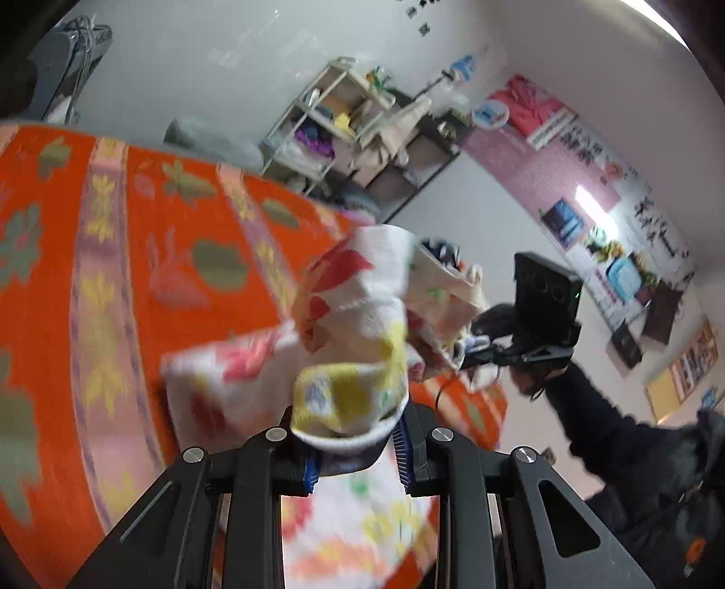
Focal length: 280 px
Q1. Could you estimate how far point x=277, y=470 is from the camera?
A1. It's about 6.7 centimetres away.

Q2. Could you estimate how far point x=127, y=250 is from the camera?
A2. It's about 18.4 centimetres away.

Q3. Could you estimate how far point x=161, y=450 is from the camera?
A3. It's about 12.8 centimetres away.

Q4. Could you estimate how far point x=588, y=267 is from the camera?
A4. It's about 107.4 centimetres away.

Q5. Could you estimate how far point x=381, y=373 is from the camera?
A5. It's about 8.1 centimetres away.

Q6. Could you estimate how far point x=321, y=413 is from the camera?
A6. It's about 7.9 centimetres away.

